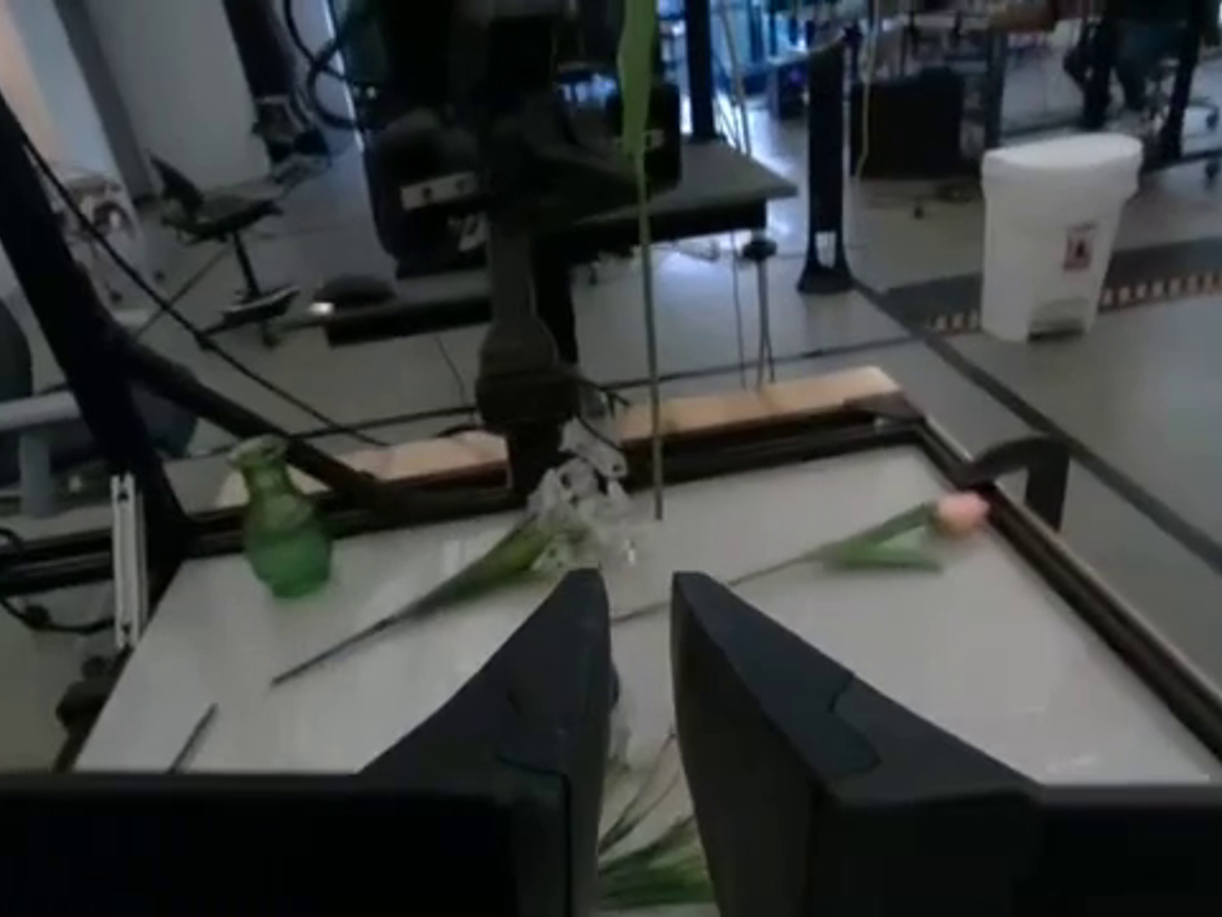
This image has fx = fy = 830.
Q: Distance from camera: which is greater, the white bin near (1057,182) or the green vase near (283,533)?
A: The white bin
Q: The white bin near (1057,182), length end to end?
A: 2.1 feet
